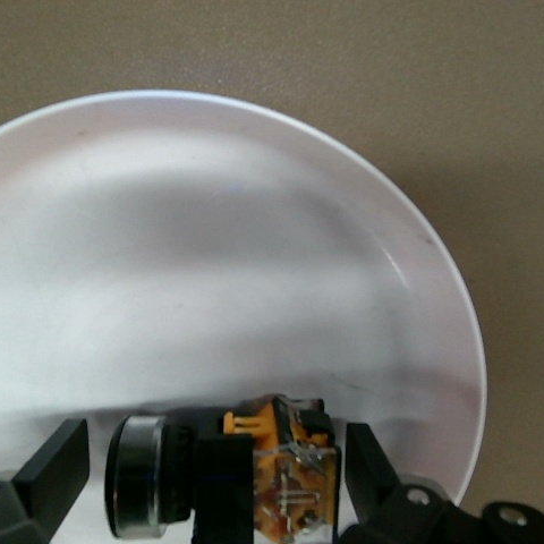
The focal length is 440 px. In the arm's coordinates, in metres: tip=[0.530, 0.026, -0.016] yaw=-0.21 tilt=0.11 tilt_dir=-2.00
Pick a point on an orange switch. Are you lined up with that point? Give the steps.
Orange switch: pixel (282, 475)
Spot straight below the gripper: (220, 433)
Offset right in the image: about 0.020 m
Offset up in the image: about 0.011 m (as if seen from straight overhead; perspective puts the point's pixel below the landing spot)
Image right, in the arm's axes = (cos(yaw), sin(yaw)) = (cos(-0.21), sin(-0.21)) = (0.978, -0.208)
Image up, in the arm's axes = (-sin(yaw), cos(yaw)) = (0.208, 0.978)
Move = offset right * image right + offset up * image up = 0.020 * (0.978, -0.208) + 0.011 * (0.208, 0.978) = (0.022, 0.007) m
New position = tip + move = (0.530, 0.026) + (0.022, 0.007) = (0.552, 0.033) m
Length of the move = sqrt(0.022^2 + 0.007^2) = 0.023 m
Lined up (within 0.02 m)? 0.023 >= 0.02, so no
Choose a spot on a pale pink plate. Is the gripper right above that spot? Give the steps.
Pale pink plate: pixel (179, 262)
Spot straight below the gripper: (220, 433)
Offset right in the image: about -0.010 m
Offset up in the image: about 0.068 m
Image right, in the arm's axes = (cos(yaw), sin(yaw)) = (cos(-0.21), sin(-0.21)) = (0.978, -0.208)
Image up, in the arm's axes = (-sin(yaw), cos(yaw)) = (0.208, 0.978)
Move = offset right * image right + offset up * image up = -0.010 * (0.978, -0.208) + 0.068 * (0.208, 0.978) = (0.004, 0.069) m
New position = tip + move = (0.530, 0.026) + (0.004, 0.069) = (0.534, 0.095) m
Length of the move = sqrt(0.004^2 + 0.069^2) = 0.069 m
Lined up (within 0.02 m)? 0.069 >= 0.02, so no
